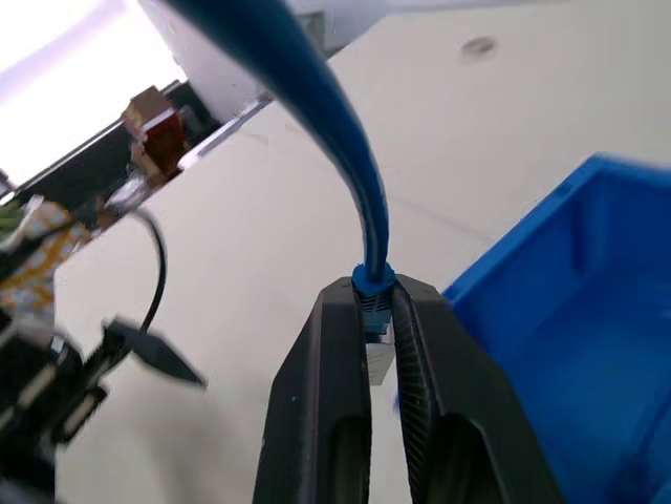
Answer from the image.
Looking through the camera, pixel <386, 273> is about 4 in away.
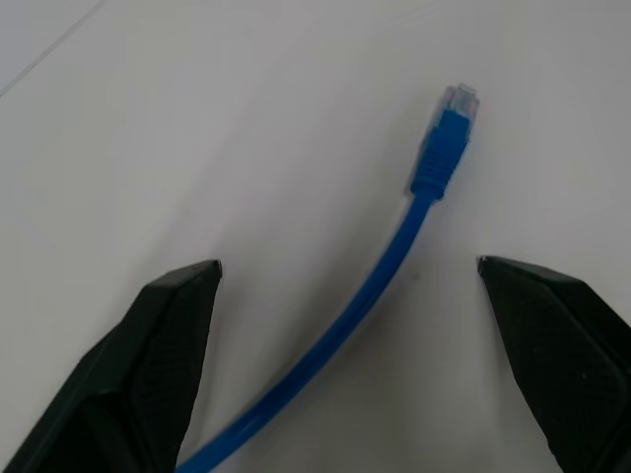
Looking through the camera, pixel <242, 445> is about 4 in away.
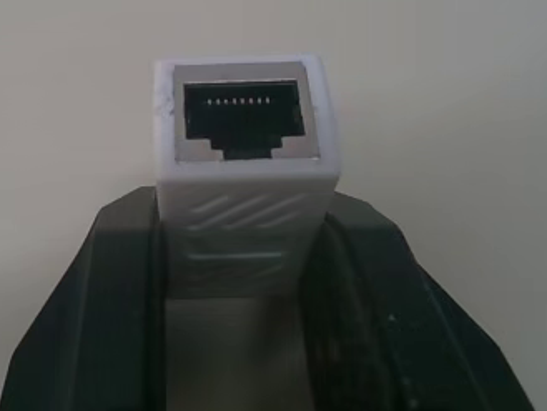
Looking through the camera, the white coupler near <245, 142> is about 3 in away.
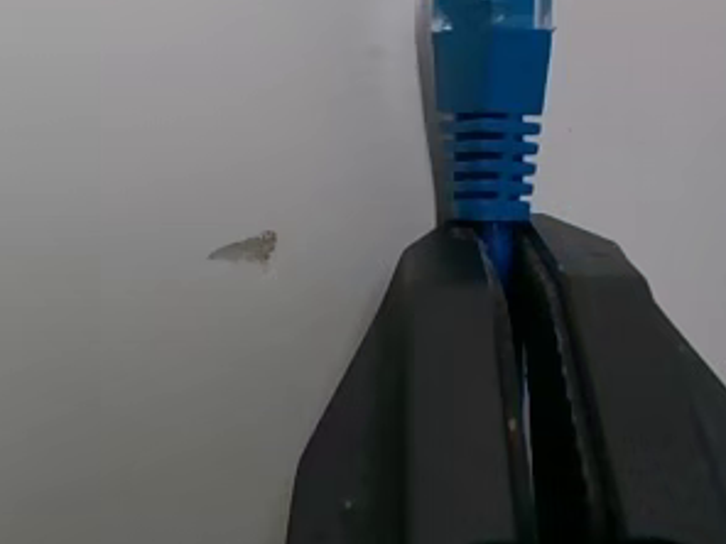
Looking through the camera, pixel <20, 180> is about 4 in away.
